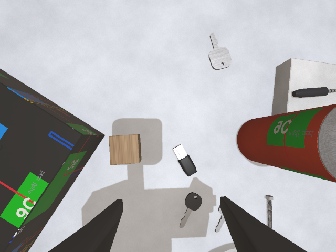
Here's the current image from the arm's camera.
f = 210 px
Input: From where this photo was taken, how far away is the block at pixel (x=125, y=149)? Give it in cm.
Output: 21.5cm
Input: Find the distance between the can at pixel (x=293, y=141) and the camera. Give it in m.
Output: 0.146m
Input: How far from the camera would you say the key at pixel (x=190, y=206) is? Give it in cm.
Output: 24.3cm
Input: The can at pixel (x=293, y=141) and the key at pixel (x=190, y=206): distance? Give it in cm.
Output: 14.2cm
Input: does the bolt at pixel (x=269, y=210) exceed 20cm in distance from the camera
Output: yep
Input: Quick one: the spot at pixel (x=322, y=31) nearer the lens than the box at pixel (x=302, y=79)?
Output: nope
